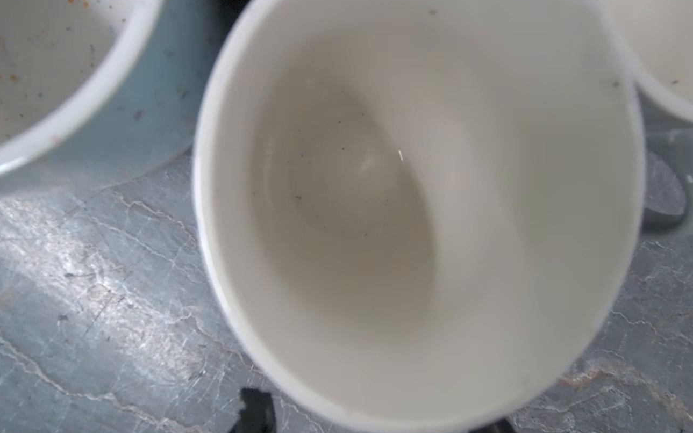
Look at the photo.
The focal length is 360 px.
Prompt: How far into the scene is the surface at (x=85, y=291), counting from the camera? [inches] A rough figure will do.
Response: Looks like 6 inches.

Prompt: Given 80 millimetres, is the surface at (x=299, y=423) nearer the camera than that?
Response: no

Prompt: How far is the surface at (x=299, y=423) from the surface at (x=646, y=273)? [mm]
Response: 206 millimetres

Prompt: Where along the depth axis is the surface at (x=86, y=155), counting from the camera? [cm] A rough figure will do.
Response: Close to 7 centimetres.

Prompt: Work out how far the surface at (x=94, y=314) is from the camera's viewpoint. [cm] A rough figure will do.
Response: That's 15 centimetres.

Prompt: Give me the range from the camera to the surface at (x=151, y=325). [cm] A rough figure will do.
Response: 15 centimetres or so.

